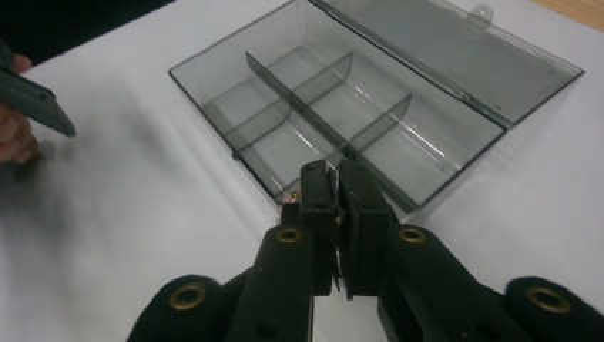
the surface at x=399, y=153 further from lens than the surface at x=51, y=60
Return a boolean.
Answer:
false
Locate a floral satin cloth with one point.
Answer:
floral satin cloth not visible
